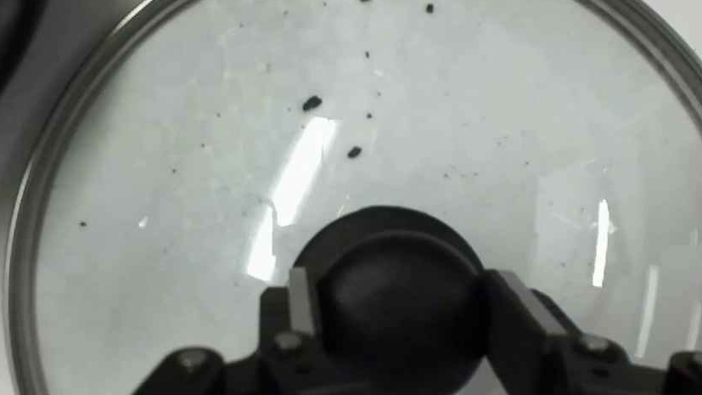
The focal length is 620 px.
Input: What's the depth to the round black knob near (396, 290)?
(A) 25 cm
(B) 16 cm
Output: B
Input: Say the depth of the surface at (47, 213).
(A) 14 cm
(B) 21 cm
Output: B
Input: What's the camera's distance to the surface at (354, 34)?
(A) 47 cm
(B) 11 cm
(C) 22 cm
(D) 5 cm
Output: C
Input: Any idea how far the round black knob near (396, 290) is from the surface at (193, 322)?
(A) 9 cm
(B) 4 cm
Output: A
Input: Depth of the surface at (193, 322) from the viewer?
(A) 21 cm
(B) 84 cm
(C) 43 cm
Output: A
